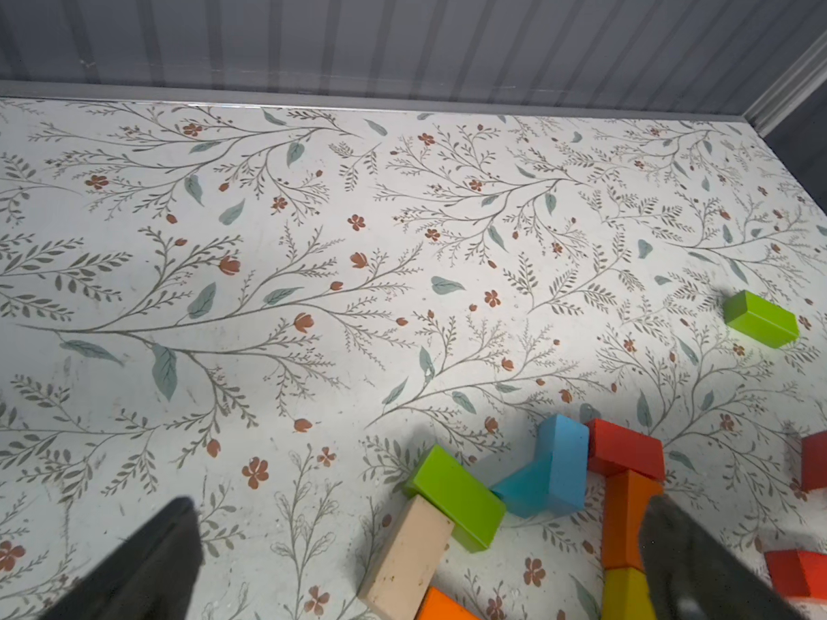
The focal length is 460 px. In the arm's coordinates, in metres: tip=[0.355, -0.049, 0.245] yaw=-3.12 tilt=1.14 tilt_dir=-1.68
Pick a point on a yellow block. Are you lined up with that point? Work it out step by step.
Yellow block: pixel (629, 615)
Where the gripper would land if it went straight down: (316, 592)
Gap right in the image ~ 0.195 m
Gap up in the image ~ -0.011 m
Image right, in the arm's axes = (cos(yaw), sin(yaw)) = (cos(-3.12), sin(-3.12)) = (-1.000, -0.022)
Image up, in the arm's axes = (-sin(yaw), cos(yaw)) = (0.022, -1.000)
Move = gap right * image right + gap up * image up = 0.195 * (-1.000, -0.022) + (-0.011) * (0.022, -1.000) = (-0.195, 0.007) m
New position = tip + move = (0.355, -0.049) + (-0.195, 0.007) = (0.160, -0.042) m
Length of the move = sqrt((-0.195)**2 + 0.007**2) = 0.195 m
Lined up (within 0.02 m)? 0.195 >= 0.02, so no
